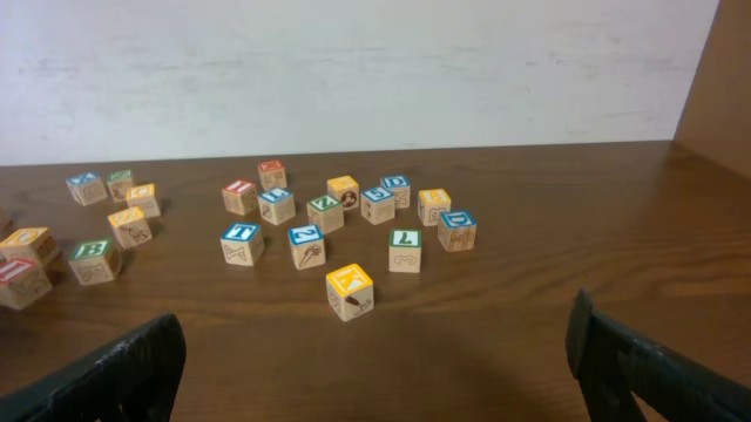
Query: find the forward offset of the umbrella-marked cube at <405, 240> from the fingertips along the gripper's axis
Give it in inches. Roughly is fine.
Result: The umbrella-marked cube at <405, 240> is 10 inches ahead.
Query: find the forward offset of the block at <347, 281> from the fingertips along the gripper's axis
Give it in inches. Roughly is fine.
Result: The block at <347, 281> is 7 inches ahead.
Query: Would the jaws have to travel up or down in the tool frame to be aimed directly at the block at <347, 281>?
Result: Shift down.
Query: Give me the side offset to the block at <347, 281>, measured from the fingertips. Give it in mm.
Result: Probably 21 millimeters left.
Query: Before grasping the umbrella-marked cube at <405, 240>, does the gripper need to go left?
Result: no
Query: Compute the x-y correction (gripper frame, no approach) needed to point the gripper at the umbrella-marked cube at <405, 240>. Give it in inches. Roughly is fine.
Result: Move 1 inch right and 4 inches down.
